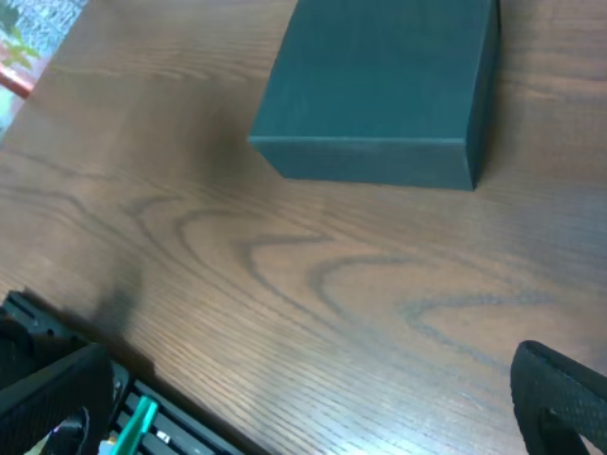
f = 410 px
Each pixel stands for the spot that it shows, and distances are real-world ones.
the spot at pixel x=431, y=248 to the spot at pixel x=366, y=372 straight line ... 12 cm.
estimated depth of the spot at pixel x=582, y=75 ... 36 cm.
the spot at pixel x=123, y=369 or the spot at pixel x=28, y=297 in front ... The spot at pixel x=123, y=369.
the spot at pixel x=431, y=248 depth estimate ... 36 cm.
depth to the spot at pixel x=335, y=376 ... 36 cm.
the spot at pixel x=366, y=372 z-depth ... 35 cm.
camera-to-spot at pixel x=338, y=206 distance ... 42 cm.
